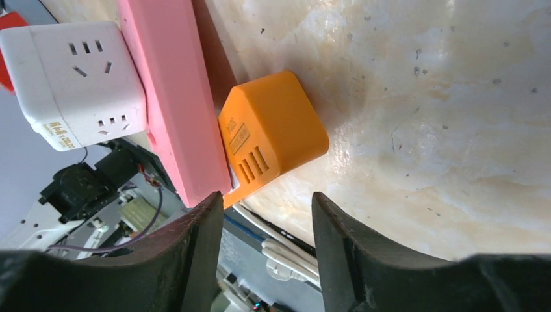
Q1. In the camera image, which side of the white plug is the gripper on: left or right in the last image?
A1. right

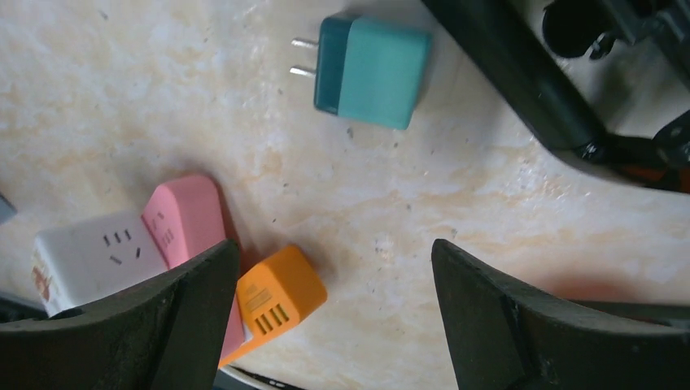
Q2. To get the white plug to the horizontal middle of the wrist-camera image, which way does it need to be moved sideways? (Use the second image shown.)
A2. right

